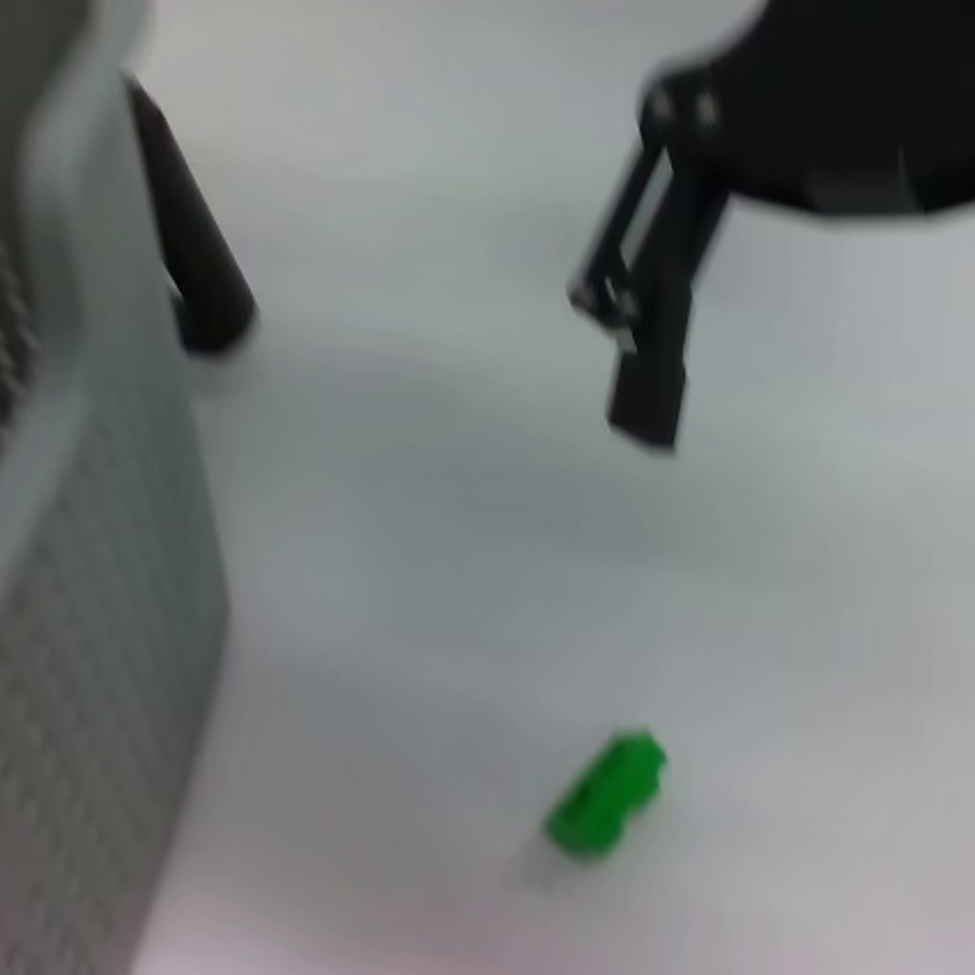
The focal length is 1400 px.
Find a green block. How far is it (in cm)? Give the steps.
Location: (617, 785)
Endpoints: (566, 850), (654, 740)
Size in the image = √((654 − 566)² + (850 − 740)²) = 141 px
Physical size ≈ 3.3 cm
Depth = focal length × physical size / size in the image = 1400 × 3.3 / 141 = 32.8 cm
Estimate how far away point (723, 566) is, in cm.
39.0
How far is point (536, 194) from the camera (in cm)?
50.1
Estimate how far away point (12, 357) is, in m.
0.369
